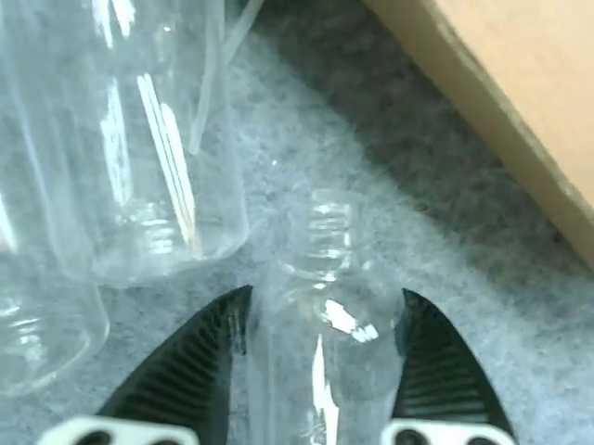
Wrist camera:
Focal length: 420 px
| depth at the point at (161, 133) | 112 mm. |
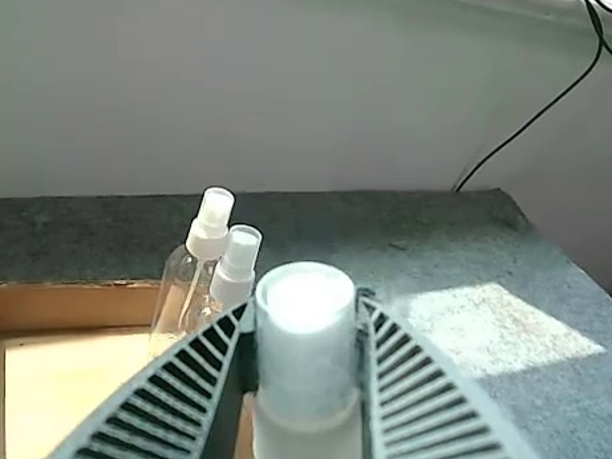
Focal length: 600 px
| depth at the point at (112, 458) | 88 mm. |
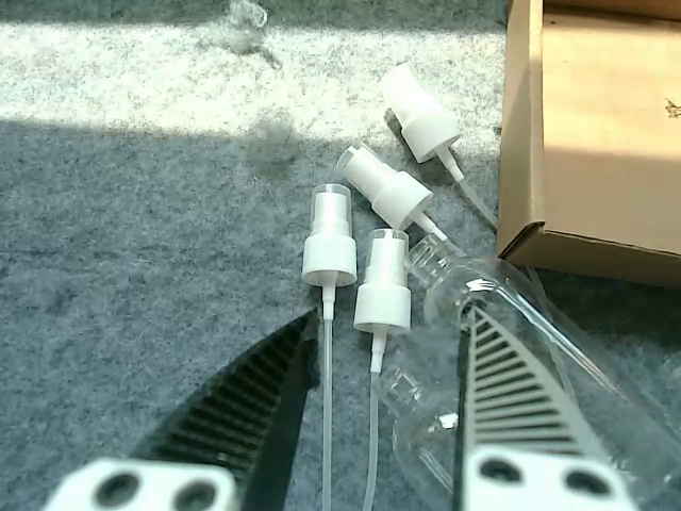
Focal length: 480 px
| depth at the point at (70, 167) | 231 mm. |
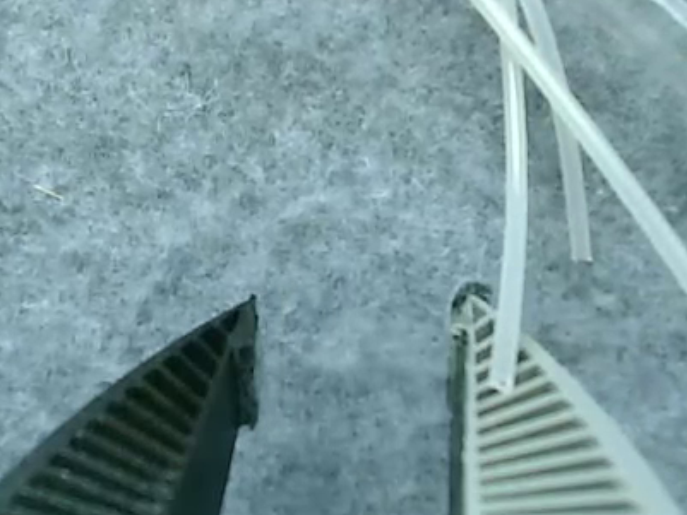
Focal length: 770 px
| depth at the point at (53, 454) | 95 mm. |
